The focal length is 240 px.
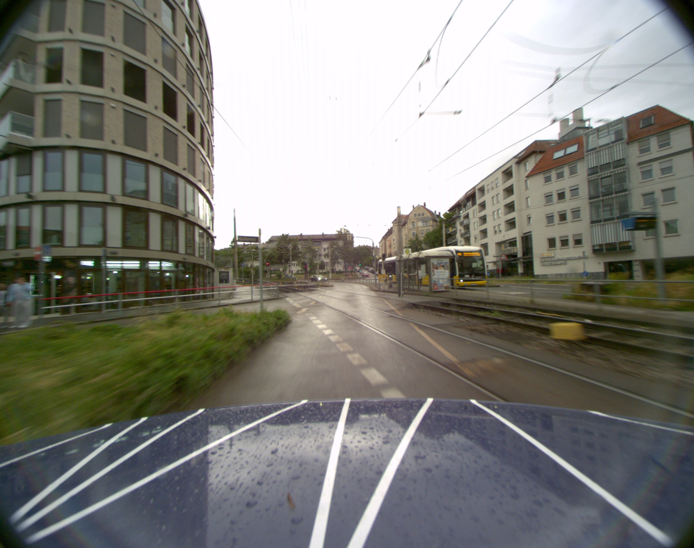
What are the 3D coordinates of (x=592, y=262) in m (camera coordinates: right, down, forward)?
(28.69, -1.71, 28.58)

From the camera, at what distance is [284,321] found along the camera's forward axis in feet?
24.5

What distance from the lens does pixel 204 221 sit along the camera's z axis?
59.8 ft

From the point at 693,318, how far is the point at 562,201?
31329mm

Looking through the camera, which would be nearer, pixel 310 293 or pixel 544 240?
pixel 310 293

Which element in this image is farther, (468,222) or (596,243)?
(468,222)

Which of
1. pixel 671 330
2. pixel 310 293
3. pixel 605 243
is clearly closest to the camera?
pixel 671 330

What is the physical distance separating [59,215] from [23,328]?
9.95 meters

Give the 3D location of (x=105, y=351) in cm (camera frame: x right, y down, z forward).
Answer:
(-483, 148, 485)

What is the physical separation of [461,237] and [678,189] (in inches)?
1395

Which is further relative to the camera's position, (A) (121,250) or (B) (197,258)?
(B) (197,258)

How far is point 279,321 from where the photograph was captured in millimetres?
6951

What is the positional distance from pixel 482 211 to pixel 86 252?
55696 mm

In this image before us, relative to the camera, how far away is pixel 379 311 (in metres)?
10.4

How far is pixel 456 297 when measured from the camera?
13389mm

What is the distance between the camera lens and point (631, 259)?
26120 mm

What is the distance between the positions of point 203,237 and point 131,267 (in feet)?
20.7

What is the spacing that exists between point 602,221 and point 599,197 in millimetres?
2705

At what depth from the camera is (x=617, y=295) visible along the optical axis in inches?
350

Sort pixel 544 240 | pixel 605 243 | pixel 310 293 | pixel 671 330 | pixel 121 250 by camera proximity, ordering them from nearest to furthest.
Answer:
pixel 671 330 → pixel 121 250 → pixel 310 293 → pixel 605 243 → pixel 544 240

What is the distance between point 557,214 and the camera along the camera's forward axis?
3138 cm

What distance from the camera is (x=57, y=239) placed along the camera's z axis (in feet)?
41.9

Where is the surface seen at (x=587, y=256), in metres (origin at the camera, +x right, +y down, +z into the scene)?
(28.41, -2.45, 28.96)
